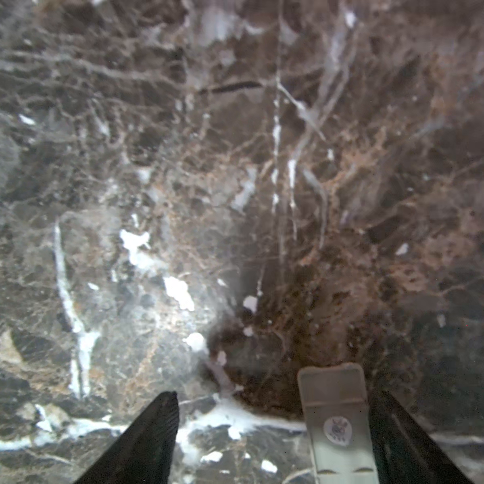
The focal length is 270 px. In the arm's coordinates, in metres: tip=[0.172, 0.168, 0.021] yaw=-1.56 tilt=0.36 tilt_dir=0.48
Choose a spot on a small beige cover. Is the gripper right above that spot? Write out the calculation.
Small beige cover: pixel (332, 389)
Going straight down, the gripper lands at: (273, 384)
Error right in the image ≈ 0.022 m
Error up in the image ≈ 0.001 m
Image right, in the arm's axes = (cos(yaw), sin(yaw)) = (cos(-1.56), sin(-1.56)) = (0.011, -1.000)
Image up, in the arm's axes = (-sin(yaw), cos(yaw)) = (1.000, 0.011)
Move = error right · image right + error up · image up = 0.022 · (0.011, -1.000) + 0.001 · (1.000, 0.011) = (0.001, -0.022) m
Target = tip + move = (0.172, 0.168) + (0.001, -0.022) = (0.173, 0.146) m
Distance to move = √(0.001² + (-0.022)²) = 0.022 m
Lined up (within 0.02 m)? 0.022 ≥ 0.02, so no
